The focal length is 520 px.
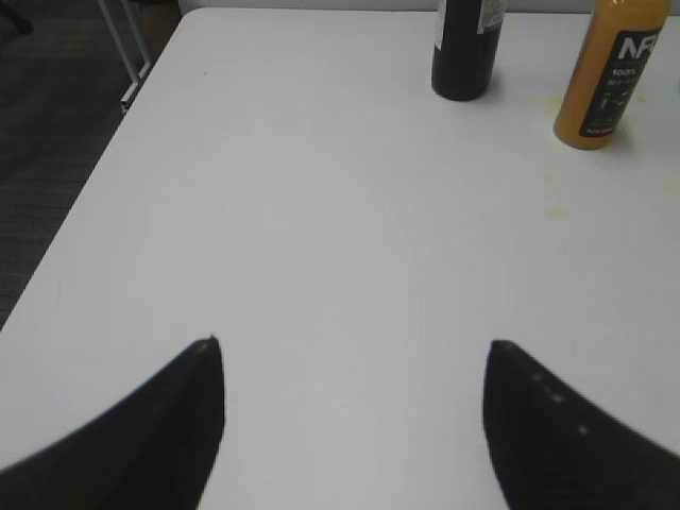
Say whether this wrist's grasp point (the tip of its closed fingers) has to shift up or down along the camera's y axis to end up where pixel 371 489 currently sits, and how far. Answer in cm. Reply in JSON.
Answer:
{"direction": "down", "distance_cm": 10.8}

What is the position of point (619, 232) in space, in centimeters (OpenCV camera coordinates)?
(21.9, -0.4, 41.3)

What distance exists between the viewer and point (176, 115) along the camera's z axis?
0.52 m

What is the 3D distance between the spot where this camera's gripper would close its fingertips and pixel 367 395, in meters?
0.22

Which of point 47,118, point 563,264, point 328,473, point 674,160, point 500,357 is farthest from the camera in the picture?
point 47,118

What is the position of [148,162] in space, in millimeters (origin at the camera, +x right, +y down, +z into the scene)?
(-174, -69, 477)

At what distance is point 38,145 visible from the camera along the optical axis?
5.360 ft

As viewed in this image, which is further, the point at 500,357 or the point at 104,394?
the point at 104,394

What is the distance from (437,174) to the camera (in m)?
0.46

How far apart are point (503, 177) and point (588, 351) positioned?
16.6 cm

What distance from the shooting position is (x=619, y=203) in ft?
1.42

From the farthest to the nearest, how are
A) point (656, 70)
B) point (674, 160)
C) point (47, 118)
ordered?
1. point (47, 118)
2. point (656, 70)
3. point (674, 160)

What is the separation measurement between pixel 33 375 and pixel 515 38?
0.56 metres

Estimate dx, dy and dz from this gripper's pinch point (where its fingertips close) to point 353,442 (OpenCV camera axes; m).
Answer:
(0.005, 0.088, 0.195)

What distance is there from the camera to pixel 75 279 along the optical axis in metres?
0.40

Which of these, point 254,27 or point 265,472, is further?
point 254,27

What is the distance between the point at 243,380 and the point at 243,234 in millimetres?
125

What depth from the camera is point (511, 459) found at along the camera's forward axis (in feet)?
0.34

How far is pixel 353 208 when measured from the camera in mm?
434

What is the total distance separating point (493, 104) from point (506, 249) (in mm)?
183

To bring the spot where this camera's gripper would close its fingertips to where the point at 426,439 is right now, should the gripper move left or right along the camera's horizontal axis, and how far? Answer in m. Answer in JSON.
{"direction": "right", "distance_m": 0.049}

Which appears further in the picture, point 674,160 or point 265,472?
point 674,160

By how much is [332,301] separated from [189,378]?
28.1 cm

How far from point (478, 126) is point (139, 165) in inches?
12.42

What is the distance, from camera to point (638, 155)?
0.47m

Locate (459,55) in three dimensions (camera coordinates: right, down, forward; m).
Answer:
(0.111, -0.169, 0.487)

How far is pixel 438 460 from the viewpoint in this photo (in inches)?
12.11
